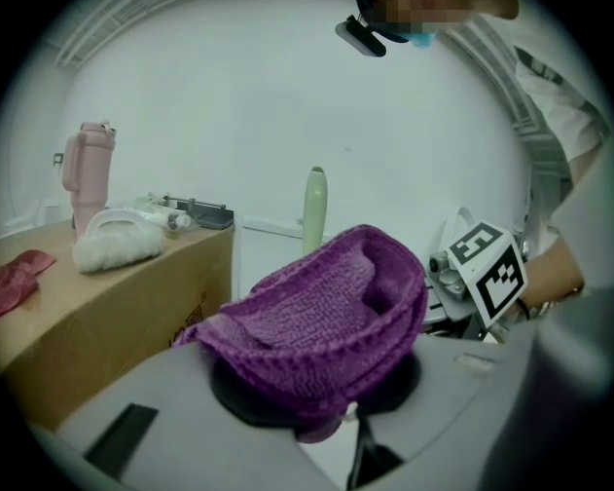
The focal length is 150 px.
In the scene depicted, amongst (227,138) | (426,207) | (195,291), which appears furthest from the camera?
(426,207)

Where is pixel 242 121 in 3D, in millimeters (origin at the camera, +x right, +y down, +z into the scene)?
(-267, -514, 472)

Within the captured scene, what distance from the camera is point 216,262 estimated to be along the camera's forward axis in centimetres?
46.0

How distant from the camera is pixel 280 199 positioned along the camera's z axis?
0.567 metres

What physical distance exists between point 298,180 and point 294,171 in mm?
38

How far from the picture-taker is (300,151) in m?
0.523

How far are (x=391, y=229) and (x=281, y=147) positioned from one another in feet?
1.945

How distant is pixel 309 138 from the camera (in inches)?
20.14

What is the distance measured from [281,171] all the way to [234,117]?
1.080ft

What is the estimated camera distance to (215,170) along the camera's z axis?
517 millimetres

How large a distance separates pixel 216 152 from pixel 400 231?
89.1 cm

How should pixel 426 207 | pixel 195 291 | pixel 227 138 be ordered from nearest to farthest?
pixel 195 291, pixel 227 138, pixel 426 207

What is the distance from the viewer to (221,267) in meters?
0.504

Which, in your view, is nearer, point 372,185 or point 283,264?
point 283,264

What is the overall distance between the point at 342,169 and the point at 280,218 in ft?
1.052

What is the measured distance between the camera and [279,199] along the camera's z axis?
0.567m

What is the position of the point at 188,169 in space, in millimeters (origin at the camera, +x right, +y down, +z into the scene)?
(-523, -332, 502)

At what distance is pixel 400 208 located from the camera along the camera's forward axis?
0.598 m

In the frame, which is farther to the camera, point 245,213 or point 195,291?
point 245,213

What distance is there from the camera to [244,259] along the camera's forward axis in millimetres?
399

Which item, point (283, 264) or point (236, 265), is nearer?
point (283, 264)

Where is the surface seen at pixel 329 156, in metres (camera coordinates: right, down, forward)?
(0.089, -0.359, 0.533)

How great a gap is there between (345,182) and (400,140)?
0.348 m
